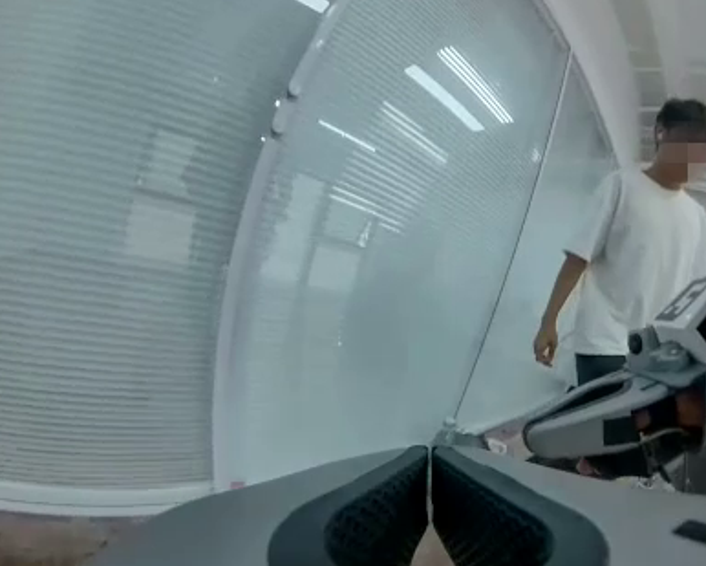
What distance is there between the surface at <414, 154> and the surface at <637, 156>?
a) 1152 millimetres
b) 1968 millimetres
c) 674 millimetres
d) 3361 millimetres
d
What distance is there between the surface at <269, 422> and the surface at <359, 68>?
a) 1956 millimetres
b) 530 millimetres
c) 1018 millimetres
c
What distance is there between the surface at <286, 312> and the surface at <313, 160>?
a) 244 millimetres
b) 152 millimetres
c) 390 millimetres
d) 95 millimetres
c
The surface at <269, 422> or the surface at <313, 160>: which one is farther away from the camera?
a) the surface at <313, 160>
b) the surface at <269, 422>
b
